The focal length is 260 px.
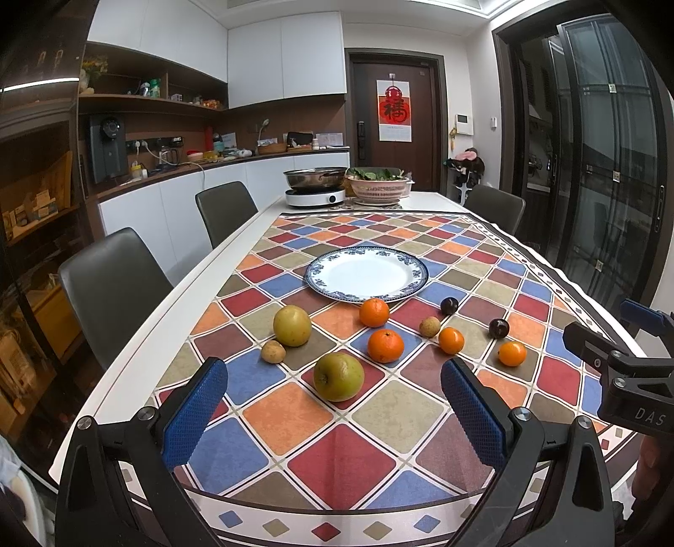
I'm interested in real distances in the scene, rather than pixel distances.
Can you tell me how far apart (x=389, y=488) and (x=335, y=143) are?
2399mm

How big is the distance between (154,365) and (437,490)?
1.155ft

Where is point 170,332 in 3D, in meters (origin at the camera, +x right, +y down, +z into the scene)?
(-0.251, 0.071, 0.338)

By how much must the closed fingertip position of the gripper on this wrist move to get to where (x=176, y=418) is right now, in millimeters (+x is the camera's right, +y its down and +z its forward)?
(-49, 7, -68)

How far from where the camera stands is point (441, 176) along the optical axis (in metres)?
2.219

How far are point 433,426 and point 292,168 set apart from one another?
2.128 m

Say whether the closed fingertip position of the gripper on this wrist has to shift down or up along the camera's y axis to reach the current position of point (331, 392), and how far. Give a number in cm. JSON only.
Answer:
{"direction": "down", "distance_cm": 6.1}

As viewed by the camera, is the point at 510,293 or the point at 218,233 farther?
the point at 218,233

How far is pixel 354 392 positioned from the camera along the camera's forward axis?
22.3 cm

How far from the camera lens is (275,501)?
14.7 centimetres

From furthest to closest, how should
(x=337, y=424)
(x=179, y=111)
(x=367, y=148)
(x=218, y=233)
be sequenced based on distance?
(x=367, y=148) > (x=179, y=111) > (x=218, y=233) > (x=337, y=424)

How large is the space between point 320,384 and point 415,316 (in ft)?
0.606

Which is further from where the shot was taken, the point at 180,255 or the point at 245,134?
the point at 245,134

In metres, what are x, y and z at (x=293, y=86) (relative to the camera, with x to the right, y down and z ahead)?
(-0.327, -1.606, 1.604)

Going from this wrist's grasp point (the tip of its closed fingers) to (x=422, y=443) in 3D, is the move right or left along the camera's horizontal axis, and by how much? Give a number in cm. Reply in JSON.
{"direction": "right", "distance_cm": 7.8}

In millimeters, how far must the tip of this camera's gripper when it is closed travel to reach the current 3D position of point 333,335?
199

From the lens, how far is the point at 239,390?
251 millimetres

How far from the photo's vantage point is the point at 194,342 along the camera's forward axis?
1.047 feet

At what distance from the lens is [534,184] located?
1.657 m

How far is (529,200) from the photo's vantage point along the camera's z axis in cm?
165.0

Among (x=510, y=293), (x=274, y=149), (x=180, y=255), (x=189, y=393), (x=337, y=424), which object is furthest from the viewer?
(x=274, y=149)

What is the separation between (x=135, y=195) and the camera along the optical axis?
78.9 cm

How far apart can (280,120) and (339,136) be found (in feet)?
1.848

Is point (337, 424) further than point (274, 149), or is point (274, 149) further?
point (274, 149)

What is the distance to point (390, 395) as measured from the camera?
9.45 inches

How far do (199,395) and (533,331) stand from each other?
15.92 inches

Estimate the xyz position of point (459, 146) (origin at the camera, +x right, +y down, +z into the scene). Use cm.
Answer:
(121.7, -135.4, 203.4)
